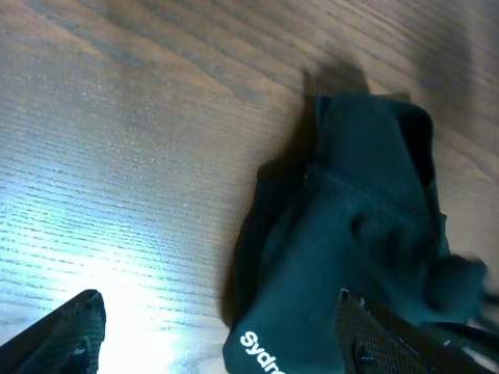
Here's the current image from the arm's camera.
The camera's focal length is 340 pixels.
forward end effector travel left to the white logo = 9.1 cm
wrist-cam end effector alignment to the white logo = Right by 2.7 cm and down by 13.2 cm
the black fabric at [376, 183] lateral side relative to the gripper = Right
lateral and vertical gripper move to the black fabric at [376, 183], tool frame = Right by 10.9 cm and down by 2.8 cm
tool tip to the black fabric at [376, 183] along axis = 14.1 cm
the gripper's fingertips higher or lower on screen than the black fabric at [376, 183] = Lower
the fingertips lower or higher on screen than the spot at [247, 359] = Higher
